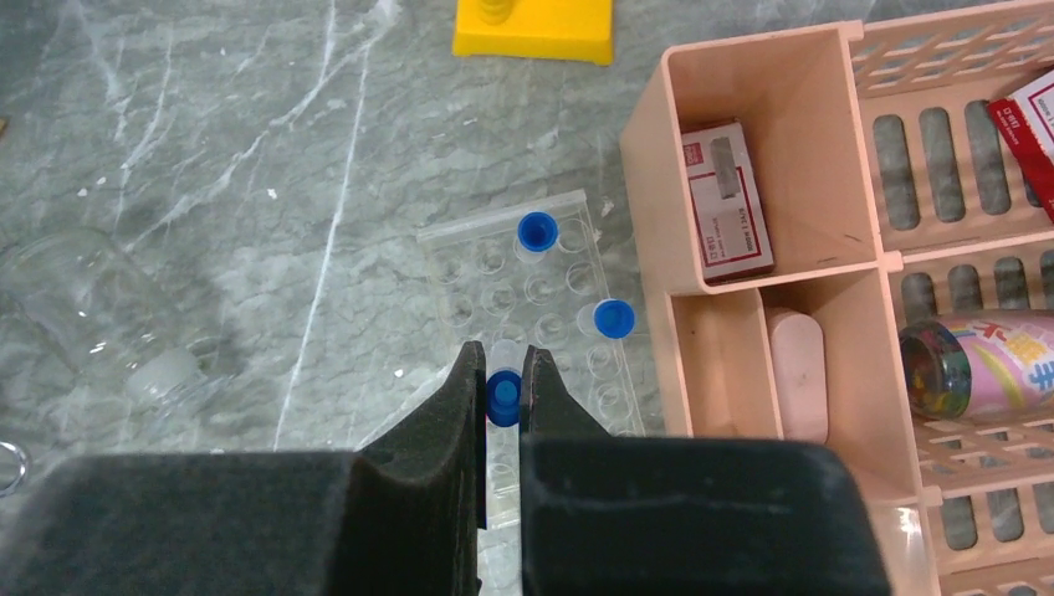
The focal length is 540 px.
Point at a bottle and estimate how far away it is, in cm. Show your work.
Pixel: (975, 354)
Endpoints: (976, 312), (976, 419)
Apparent size = 419 - 312 = 107 px
Actual size ~ 4.6 cm
Distance from the camera = focal length * actual size / apparent size = 540 * 4.6 / 107 = 23.2 cm
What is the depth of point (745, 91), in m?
0.226
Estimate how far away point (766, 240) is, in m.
0.251
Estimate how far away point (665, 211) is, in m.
0.205
